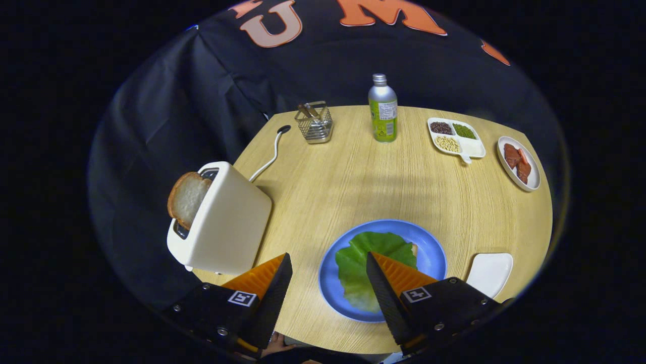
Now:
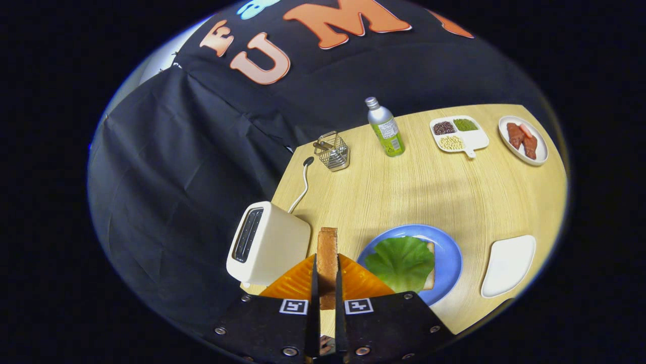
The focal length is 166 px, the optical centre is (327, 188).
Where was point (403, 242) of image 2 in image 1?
[383, 239]
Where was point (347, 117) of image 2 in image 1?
[338, 95]
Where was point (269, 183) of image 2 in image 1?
[235, 146]
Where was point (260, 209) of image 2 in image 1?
[215, 171]
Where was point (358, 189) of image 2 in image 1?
[335, 169]
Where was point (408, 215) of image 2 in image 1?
[390, 208]
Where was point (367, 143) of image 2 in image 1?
[354, 123]
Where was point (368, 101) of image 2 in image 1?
[376, 76]
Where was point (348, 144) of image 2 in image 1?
[333, 119]
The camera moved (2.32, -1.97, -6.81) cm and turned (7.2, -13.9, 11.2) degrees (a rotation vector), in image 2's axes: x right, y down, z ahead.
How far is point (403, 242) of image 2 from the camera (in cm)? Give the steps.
Same point in image 1: (383, 239)
Lens distortion: too large to triangulate
Depth by eye ≈ 27.5 cm
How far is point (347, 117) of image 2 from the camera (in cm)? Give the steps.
Same point in image 1: (338, 95)
Lens distortion: too large to triangulate
Depth by eye ≈ 74.5 cm
